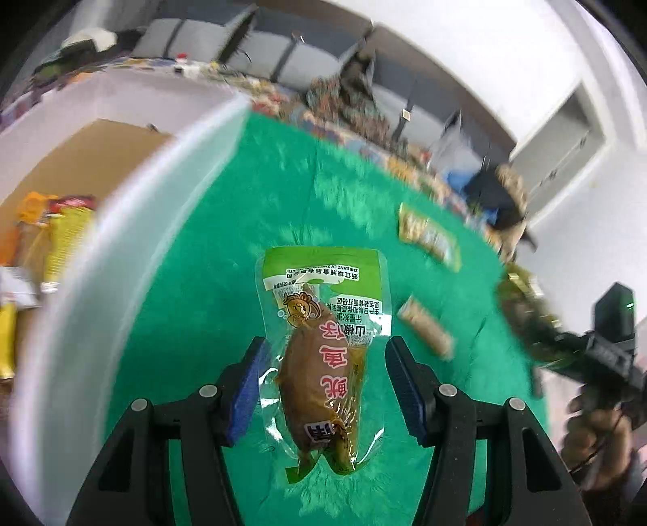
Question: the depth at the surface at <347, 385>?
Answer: 9.5 cm

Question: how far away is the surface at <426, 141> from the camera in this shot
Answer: 113.0 cm

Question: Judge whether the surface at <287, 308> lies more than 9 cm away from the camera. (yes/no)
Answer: yes

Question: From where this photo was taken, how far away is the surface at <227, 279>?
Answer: 22.8 cm

